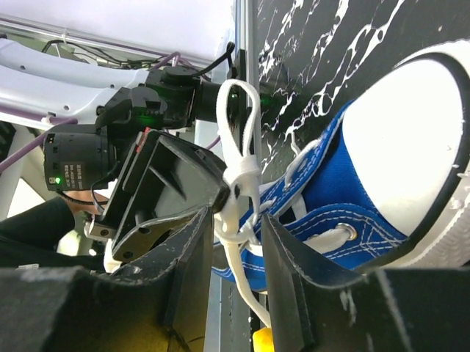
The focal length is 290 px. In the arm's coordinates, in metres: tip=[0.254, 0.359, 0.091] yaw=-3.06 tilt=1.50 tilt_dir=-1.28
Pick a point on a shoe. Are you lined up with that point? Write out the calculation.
Shoe: pixel (372, 194)
Going straight down, the gripper lands at: (234, 216)
Gap right in the image ≈ 0.054 m
Gap up in the image ≈ -0.005 m (measured in the arm's xy plane; from this camera angle, the point appears above the landing spot)
Image right, in the arm's axes = (cos(yaw), sin(yaw)) = (cos(-3.06), sin(-3.06)) = (-0.997, -0.082)
Image up, in the arm's axes = (-sin(yaw), cos(yaw)) = (0.082, -0.997)
Move = gap right × image right + gap up × image up = 0.054 × (-0.997, -0.082) + (-0.005) × (0.082, -0.997) = (-0.054, 0.001) m
Target = tip + move = (0.254, 0.359) + (-0.054, 0.001) = (0.200, 0.360) m
Length of the move = √((-0.054)² + 0.001²) = 0.054 m
Lined up (within 0.02 m)? 0.054 ≥ 0.02, so no
